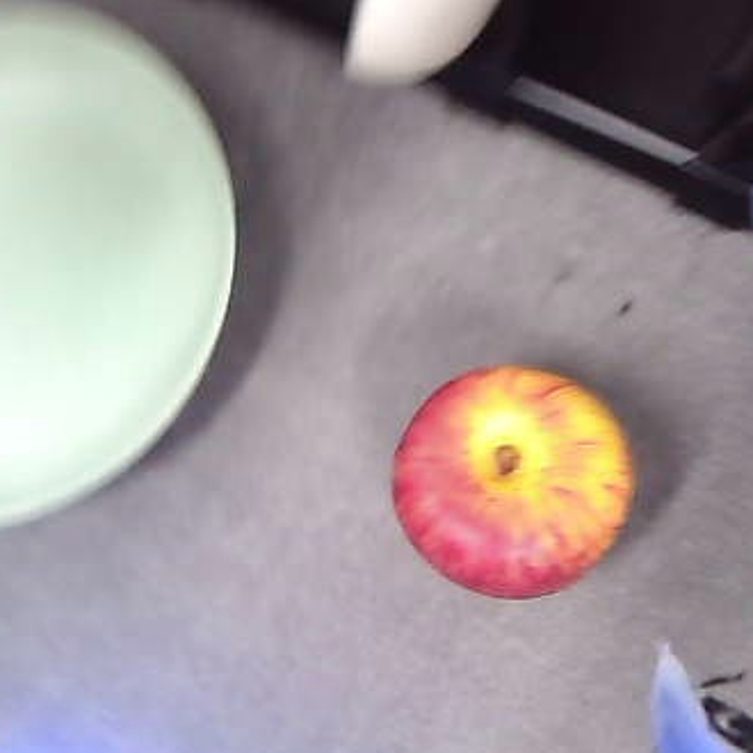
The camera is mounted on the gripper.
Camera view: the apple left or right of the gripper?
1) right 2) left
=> 1
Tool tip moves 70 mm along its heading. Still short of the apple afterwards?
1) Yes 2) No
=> 1
